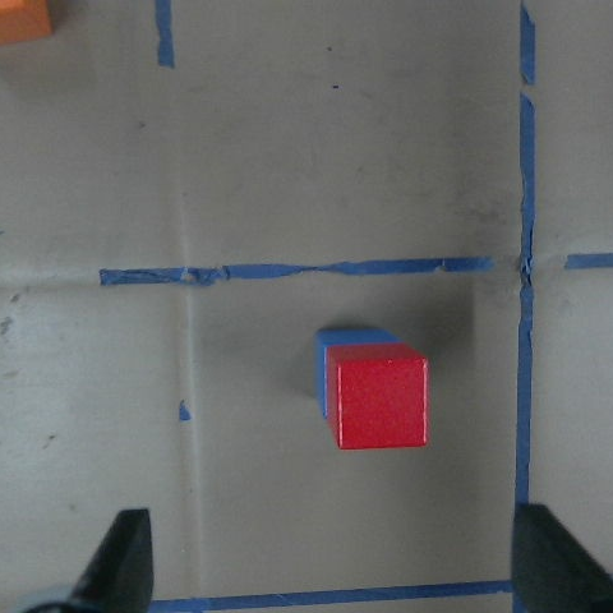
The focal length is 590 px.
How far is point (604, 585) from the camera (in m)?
0.111
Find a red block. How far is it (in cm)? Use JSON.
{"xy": [377, 382], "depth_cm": 31.1}
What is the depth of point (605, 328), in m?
0.416
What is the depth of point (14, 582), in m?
0.422
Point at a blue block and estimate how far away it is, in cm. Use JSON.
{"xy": [368, 335], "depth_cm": 38.8}
